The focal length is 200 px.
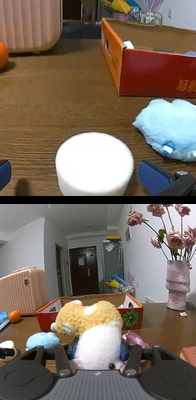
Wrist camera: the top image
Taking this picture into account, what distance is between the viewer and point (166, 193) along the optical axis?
0.251 feet

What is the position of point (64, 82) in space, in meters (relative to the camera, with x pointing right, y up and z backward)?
(-0.050, 0.023, -0.303)

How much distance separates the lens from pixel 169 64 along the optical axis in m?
0.255

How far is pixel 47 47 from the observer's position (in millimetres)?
388

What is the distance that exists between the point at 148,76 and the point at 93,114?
0.300ft

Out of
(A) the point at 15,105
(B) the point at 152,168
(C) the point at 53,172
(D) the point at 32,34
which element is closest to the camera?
(B) the point at 152,168

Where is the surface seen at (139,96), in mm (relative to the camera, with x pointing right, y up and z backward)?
(59, 3, -285)

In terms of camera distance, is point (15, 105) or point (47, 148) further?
point (15, 105)

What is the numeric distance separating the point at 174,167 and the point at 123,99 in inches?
4.84

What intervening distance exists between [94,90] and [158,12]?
196.5 cm

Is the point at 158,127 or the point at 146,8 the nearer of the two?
the point at 158,127

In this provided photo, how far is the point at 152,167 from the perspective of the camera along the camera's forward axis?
12.1cm

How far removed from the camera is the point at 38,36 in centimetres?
36.8

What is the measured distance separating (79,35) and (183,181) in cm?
114.0

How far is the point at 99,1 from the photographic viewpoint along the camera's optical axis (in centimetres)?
262.7

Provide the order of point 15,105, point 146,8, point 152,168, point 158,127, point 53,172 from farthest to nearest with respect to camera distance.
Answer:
point 146,8 > point 15,105 > point 158,127 > point 53,172 > point 152,168

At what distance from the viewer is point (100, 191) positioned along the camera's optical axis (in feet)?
0.395

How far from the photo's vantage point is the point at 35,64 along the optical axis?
14.01 inches

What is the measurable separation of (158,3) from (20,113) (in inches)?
83.06

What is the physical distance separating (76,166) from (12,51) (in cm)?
32.8

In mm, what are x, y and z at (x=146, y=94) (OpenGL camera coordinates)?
(70, 5, -283)

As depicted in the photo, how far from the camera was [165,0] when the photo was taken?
1.740 meters

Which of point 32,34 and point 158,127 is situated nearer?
point 158,127
